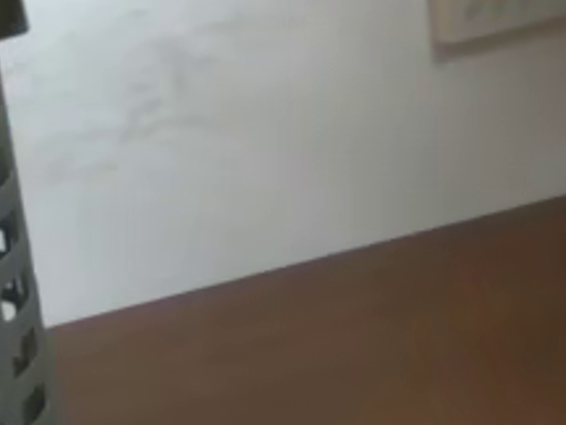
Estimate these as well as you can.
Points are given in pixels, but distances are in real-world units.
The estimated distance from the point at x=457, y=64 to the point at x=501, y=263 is 15 centimetres.
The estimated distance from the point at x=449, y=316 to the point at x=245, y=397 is 15 centimetres.
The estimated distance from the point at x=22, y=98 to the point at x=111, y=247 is 13 centimetres.
